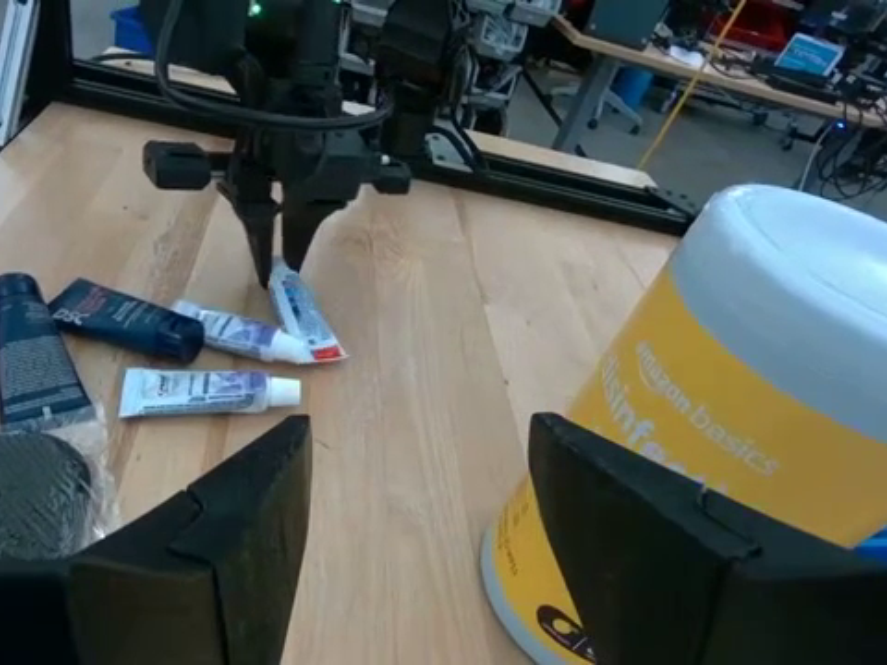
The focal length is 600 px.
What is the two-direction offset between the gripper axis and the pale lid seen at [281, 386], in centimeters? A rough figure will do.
You'd move 6 centimeters left and 10 centimeters down.
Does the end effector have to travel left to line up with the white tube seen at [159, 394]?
yes
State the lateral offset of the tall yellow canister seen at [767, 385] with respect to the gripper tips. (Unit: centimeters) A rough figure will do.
Close to 11 centimeters right.
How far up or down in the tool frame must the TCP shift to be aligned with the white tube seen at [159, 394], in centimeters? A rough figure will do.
Go 9 centimeters down.
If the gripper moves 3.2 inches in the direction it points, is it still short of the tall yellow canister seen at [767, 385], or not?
no
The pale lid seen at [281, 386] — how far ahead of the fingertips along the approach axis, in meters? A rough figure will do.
About 0.23 meters, forward only.
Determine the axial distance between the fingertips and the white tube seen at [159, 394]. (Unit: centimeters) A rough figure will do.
Roughly 21 centimeters ahead of the tips.
